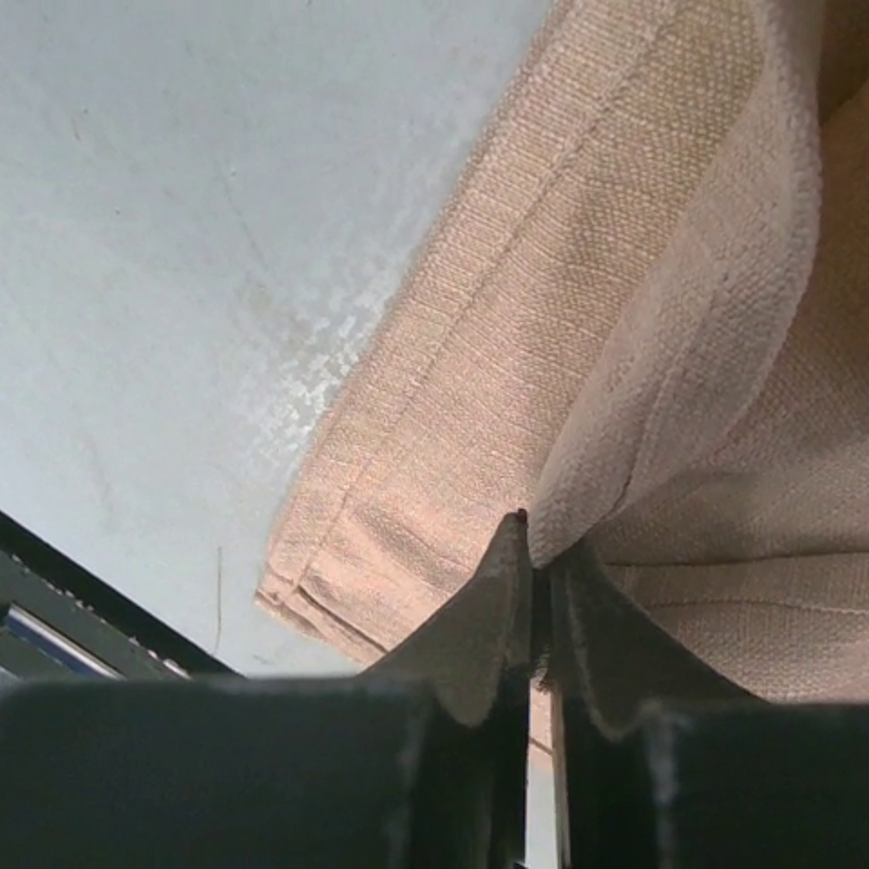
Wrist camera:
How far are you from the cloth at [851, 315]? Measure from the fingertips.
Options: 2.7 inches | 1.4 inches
2.7 inches
